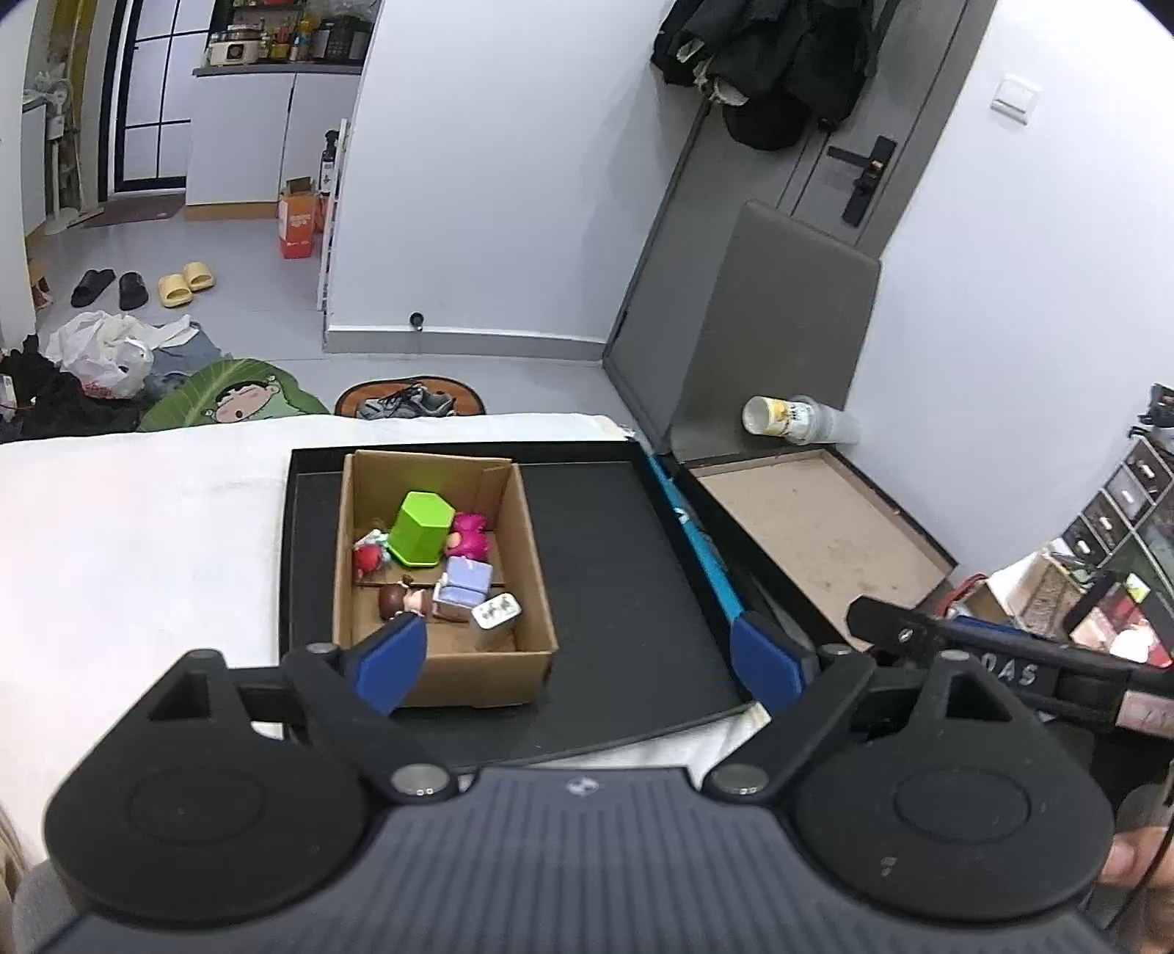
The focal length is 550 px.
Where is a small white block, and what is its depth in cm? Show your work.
Position in the image: (497, 610)
Edges: (470, 632), (520, 607)
Apparent size = √((520 - 470)² + (632 - 607)²) = 56 px
True size ≈ 4.7 cm
Distance from the camera = focal length × true size / apparent size = 550 × 4.7 / 56 = 46.2 cm
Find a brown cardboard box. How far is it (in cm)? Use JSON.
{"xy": [540, 588], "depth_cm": 41.2}
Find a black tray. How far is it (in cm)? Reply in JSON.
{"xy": [624, 558], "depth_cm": 59.1}
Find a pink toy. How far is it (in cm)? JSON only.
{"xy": [470, 536], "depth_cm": 50.2}
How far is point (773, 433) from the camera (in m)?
0.858
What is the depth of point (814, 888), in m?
0.041
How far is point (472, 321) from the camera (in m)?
1.608
